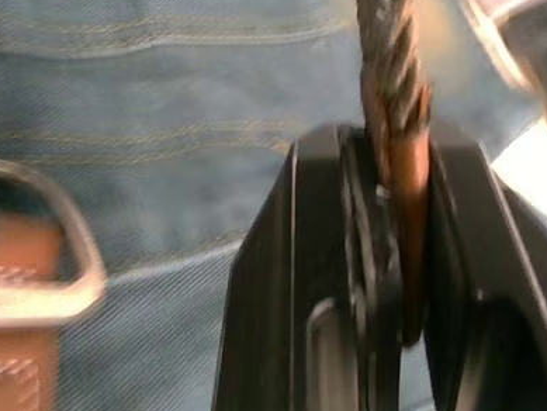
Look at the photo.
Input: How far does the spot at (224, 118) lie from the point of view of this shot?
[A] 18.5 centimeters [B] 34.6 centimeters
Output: A
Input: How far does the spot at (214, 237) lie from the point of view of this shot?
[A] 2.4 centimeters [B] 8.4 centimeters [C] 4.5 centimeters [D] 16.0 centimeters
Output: D
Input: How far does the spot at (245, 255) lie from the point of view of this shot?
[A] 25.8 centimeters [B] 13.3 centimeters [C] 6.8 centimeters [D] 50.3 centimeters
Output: C
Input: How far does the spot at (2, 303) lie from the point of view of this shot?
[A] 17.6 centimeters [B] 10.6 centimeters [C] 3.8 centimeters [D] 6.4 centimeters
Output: B
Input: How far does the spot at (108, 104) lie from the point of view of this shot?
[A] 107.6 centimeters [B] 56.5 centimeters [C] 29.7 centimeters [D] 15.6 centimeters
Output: D
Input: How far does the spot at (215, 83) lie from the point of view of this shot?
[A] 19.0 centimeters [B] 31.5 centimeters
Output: A
